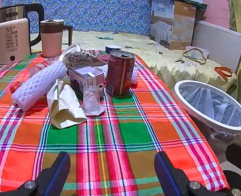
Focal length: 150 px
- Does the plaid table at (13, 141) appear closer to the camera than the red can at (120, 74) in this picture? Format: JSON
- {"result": true}
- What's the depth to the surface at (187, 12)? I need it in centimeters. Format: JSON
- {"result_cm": 122.2}
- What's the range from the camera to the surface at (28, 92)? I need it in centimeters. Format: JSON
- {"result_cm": 21.7}
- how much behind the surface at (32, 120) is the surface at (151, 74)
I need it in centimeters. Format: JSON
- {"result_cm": 22.9}
